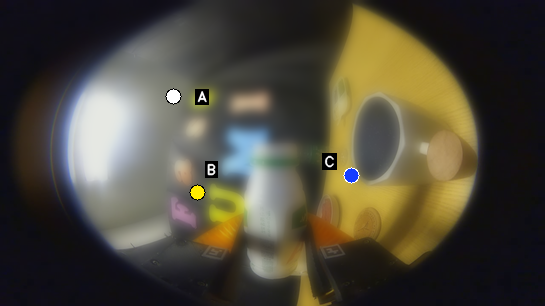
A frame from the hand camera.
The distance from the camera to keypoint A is 107.4 centimetres.
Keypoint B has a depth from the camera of 91.9 centimetres.
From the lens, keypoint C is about 29.9 centimetres away.
